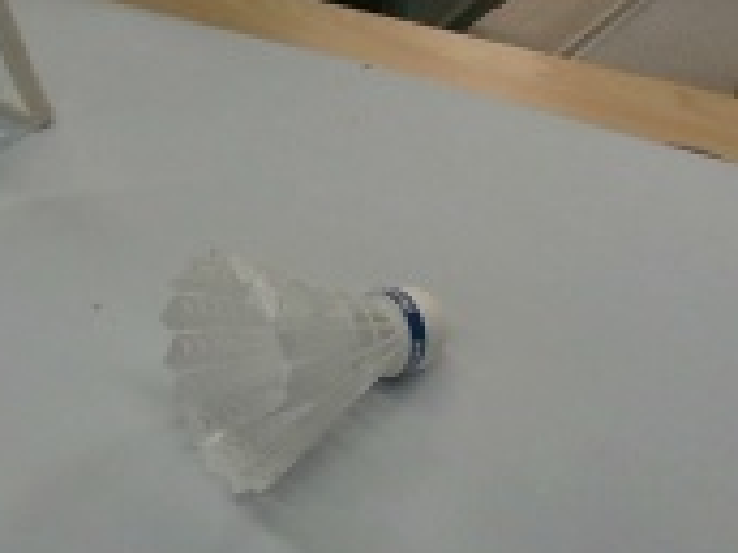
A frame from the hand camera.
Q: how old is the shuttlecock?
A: Can't tell its age from a photo.
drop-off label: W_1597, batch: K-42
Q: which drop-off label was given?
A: The drop-off label is W_1597.
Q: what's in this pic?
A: A white shuttlecock with a blue band lies on its side on a pale flat surface with a wooden strip along the far side.
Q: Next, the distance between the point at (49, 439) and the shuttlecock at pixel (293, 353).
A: 85 mm
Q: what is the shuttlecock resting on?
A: It's resting on the pale grey-white surface.
